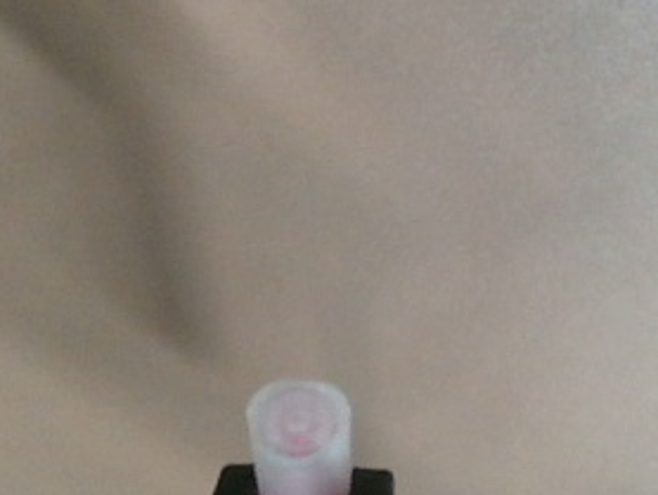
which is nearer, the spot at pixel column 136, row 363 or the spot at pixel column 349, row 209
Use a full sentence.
Between the spot at pixel column 349, row 209 and the spot at pixel column 136, row 363, the nearer to the camera turns out to be the spot at pixel column 349, row 209.

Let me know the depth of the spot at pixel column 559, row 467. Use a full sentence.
The spot at pixel column 559, row 467 sits 31.6 centimetres from the camera.

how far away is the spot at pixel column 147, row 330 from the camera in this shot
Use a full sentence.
The camera sees the spot at pixel column 147, row 330 at a depth of 27.1 centimetres.

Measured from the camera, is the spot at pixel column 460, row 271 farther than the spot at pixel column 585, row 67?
yes

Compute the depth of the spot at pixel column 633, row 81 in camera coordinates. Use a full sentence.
Along the camera's viewing axis, the spot at pixel column 633, row 81 is 21.2 centimetres out.

